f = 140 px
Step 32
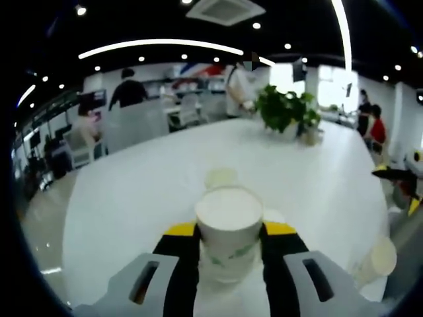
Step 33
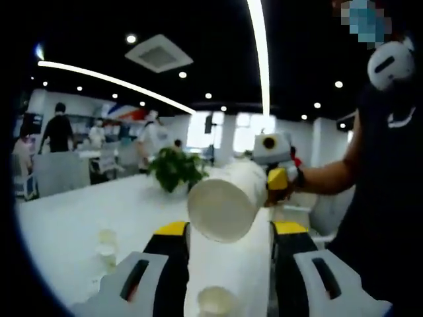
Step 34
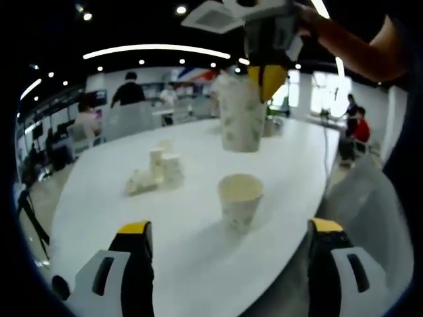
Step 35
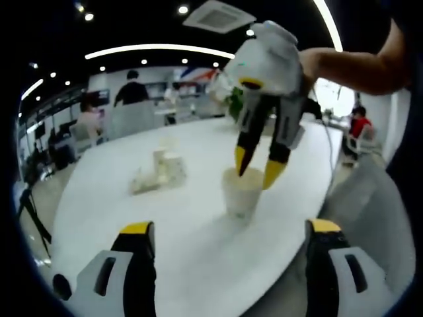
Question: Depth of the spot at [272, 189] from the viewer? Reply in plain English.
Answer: From the lens, the spot at [272, 189] is about 34.8 cm away.

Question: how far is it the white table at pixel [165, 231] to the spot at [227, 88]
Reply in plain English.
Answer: The Euclidean distance from the white table at pixel [165, 231] to the spot at [227, 88] measures 162.4 cm.

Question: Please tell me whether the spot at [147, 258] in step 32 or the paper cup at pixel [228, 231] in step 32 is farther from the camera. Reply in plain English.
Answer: Comparing the paper cup at pixel [228, 231] in step 32 and the spot at [147, 258] in step 32, the more distant object is the paper cup at pixel [228, 231] in step 32.

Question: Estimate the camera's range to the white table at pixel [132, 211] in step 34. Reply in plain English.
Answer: The white table at pixel [132, 211] in step 34 lies at roughly 25.3 cm from the camera.

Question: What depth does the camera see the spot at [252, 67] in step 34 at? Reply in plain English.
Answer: The range from the camera to the spot at [252, 67] in step 34 is 14.1 cm.

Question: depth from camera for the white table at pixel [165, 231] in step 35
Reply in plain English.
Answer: In camera coordinates, the white table at pixel [165, 231] in step 35 has a depth of 22.1 cm.

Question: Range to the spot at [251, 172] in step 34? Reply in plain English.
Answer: In camera coordinates, the spot at [251, 172] in step 34 has a depth of 42.9 cm.

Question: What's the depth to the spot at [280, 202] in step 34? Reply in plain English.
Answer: The range from the camera to the spot at [280, 202] in step 34 is 30.2 cm.

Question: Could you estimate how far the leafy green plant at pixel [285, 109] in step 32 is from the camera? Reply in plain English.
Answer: Measured from the camera, the leafy green plant at pixel [285, 109] in step 32 is 58.9 cm away.

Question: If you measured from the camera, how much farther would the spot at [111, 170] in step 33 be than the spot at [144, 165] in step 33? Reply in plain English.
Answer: Depth-wise, the spot at [111, 170] in step 33 exceeds the spot at [144, 165] in step 33 by 69.7 cm.

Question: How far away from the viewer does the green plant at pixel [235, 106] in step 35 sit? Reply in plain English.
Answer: From where the picture was taken, the green plant at pixel [235, 106] in step 35 is about 80.3 cm away.

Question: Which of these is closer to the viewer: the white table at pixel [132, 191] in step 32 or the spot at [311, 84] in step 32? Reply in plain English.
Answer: Between the white table at pixel [132, 191] in step 32 and the spot at [311, 84] in step 32, the one that comes first in depth is the white table at pixel [132, 191] in step 32.

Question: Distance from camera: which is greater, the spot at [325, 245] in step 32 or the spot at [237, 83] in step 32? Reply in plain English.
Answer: Of the spot at [325, 245] in step 32 and the spot at [237, 83] in step 32, the one with the larger depth is the spot at [237, 83] in step 32.

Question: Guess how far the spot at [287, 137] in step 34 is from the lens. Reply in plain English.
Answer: Along the camera's viewing axis, the spot at [287, 137] in step 34 is 85.0 cm out.

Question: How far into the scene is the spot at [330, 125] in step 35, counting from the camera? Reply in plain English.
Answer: In camera coordinates, the spot at [330, 125] in step 35 has a depth of 230.0 cm.

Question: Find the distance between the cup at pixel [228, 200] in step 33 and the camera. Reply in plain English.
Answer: Relative to the camera, the cup at pixel [228, 200] in step 33 sits at a depth of 10.2 cm.

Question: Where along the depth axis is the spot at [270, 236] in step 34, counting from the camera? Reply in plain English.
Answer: Along the camera's viewing axis, the spot at [270, 236] in step 34 is 21.7 cm out.

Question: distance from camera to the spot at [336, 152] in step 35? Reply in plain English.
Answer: The camera sees the spot at [336, 152] in step 35 at a depth of 61.8 cm.

